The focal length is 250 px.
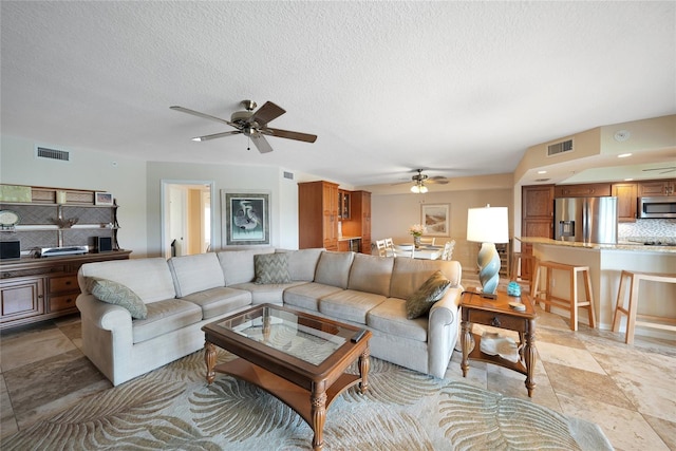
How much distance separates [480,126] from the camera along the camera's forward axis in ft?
9.41

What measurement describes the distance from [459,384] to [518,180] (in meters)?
4.37

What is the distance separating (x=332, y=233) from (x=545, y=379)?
428 centimetres

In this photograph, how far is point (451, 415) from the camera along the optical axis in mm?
1695

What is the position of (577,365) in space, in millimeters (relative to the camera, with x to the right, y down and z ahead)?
(2138, 1255, 2238)

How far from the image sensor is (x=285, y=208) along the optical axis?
5312mm

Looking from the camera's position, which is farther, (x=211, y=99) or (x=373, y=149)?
(x=373, y=149)

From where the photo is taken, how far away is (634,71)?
183 cm

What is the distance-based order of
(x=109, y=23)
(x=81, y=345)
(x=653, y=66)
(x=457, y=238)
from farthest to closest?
(x=457, y=238)
(x=81, y=345)
(x=653, y=66)
(x=109, y=23)

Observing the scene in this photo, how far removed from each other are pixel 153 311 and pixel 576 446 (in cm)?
329

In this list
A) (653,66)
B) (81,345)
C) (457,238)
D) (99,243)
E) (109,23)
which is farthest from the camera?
(457,238)

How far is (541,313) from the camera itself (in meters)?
3.50

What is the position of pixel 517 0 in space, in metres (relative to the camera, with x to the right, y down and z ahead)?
(0.90, -1.13, 1.26)

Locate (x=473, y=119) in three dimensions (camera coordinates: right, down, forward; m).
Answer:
(1.46, -1.13, 2.69)

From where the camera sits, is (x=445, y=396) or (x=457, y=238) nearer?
(x=445, y=396)

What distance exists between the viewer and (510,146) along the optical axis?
12.0 feet

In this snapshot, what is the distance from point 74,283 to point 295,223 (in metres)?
3.53

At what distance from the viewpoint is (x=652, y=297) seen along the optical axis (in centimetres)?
280

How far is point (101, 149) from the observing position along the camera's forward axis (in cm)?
375

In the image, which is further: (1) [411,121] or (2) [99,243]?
(2) [99,243]

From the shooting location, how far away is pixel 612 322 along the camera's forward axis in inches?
115

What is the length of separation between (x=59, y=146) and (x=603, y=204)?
9.25 metres

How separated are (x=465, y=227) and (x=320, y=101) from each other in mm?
5495
